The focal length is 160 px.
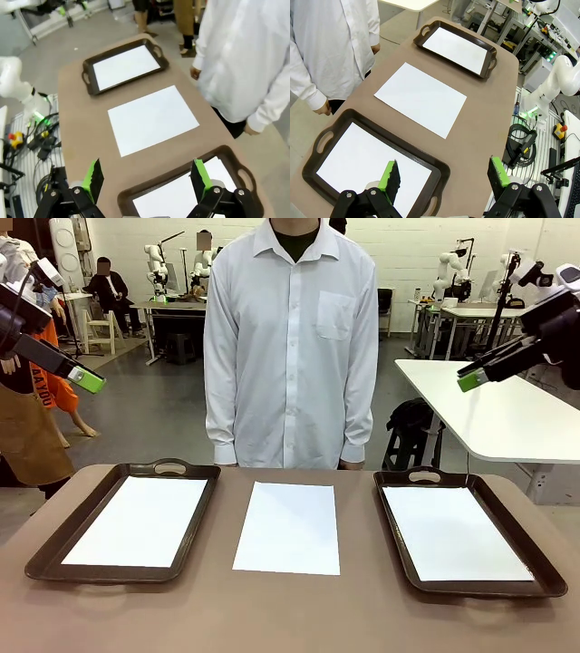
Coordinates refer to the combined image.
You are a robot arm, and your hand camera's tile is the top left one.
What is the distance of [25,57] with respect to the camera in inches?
117.48

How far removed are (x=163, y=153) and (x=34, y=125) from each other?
75.4 centimetres

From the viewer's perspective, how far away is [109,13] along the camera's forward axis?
132.52 inches

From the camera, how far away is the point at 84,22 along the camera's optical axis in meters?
3.306

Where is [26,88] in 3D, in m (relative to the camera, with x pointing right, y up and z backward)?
(-0.615, 0.135, -0.679)

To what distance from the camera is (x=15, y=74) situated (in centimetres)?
59.2

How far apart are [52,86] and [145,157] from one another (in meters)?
2.264

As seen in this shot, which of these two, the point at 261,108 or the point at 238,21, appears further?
the point at 261,108

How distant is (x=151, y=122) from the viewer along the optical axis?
59.5cm

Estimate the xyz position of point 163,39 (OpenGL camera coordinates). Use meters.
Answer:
(0.272, 1.152, -2.323)

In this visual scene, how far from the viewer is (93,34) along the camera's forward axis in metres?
2.865

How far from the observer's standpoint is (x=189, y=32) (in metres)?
1.888

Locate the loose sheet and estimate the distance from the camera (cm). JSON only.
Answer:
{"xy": [153, 119], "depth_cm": 60.0}

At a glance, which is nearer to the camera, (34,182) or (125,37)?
(34,182)

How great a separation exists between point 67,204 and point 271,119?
0.656m

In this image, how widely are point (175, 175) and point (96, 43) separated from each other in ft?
9.135

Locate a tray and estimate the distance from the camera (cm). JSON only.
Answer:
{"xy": [149, 188], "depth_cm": 46.5}

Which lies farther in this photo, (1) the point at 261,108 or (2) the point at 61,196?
(1) the point at 261,108

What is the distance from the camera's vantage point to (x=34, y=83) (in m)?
2.345
